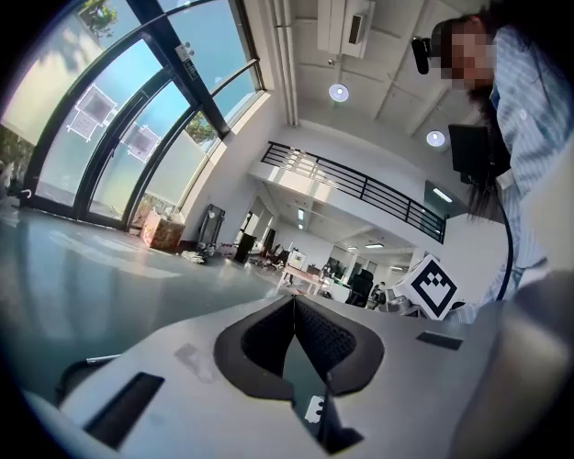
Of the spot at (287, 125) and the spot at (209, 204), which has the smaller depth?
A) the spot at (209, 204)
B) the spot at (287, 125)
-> A)
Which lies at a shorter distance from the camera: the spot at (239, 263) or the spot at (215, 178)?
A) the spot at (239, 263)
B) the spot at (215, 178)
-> B)
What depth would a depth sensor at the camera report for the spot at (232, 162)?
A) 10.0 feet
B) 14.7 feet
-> A)
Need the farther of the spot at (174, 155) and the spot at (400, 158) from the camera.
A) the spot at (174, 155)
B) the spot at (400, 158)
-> B)
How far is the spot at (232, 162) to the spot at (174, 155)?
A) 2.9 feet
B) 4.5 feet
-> B)
